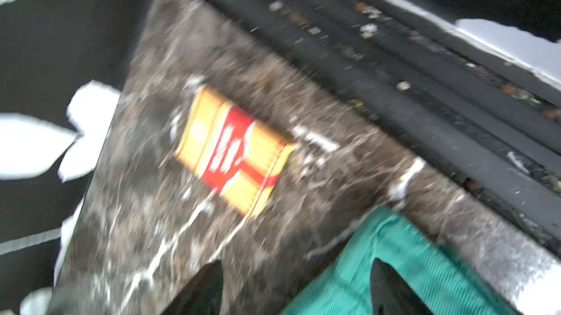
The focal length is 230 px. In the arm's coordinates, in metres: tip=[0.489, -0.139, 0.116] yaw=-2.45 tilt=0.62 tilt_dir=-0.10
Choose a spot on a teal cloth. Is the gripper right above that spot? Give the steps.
Teal cloth: at (330, 312)
Going straight down, the gripper lands at: (349, 203)
Offset right in the picture ≈ -0.004 m
Offset up in the picture ≈ -0.060 m
Picture right, in the arm's axes = (cos(yaw), sin(yaw)) = (cos(-2.45), sin(-2.45)) = (-0.770, -0.638)
Picture up, in the arm's axes = (-sin(yaw), cos(yaw)) = (0.638, -0.770)
Move = offset right · picture right + offset up · picture up = -0.004 · (-0.770, -0.638) + (-0.060) · (0.638, -0.770) = (-0.035, 0.049) m
Goal = tip + move = (0.489, -0.139) + (-0.035, 0.049) = (0.454, -0.090) m
Length of the move = √((-0.035)² + 0.049²) = 0.060 m
Lined up (within 0.02 m)? 0.060 ≥ 0.02, so no
